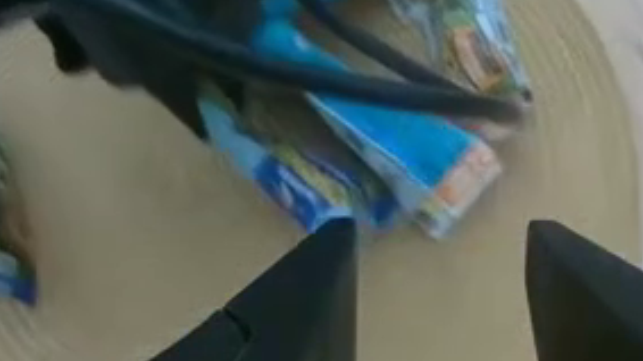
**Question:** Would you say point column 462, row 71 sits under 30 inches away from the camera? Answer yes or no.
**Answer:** yes

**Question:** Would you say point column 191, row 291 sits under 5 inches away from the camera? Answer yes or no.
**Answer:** no

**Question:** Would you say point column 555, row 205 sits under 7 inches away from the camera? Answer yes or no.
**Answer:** no

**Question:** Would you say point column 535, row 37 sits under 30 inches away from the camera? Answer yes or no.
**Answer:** yes

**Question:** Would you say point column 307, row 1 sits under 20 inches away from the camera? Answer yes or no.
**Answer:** yes

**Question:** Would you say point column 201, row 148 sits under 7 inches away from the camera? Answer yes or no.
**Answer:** no

